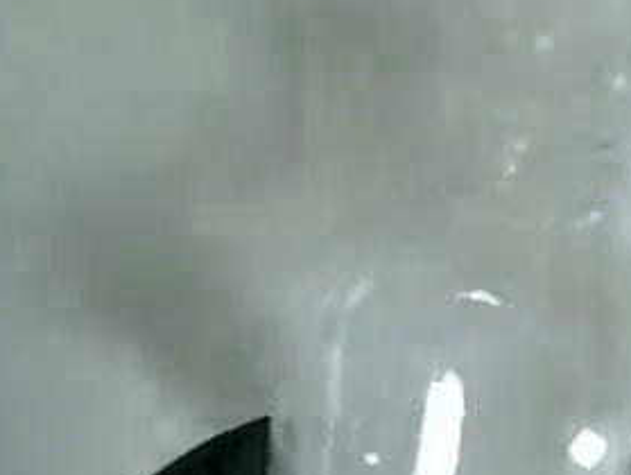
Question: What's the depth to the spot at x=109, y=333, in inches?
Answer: 5 inches

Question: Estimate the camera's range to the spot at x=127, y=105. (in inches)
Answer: 5 inches

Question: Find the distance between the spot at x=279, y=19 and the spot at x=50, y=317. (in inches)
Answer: 2 inches

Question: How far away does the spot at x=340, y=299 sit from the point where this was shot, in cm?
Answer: 13 centimeters

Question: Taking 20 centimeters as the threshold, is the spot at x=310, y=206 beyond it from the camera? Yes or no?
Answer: No

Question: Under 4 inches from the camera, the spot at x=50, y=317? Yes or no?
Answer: No

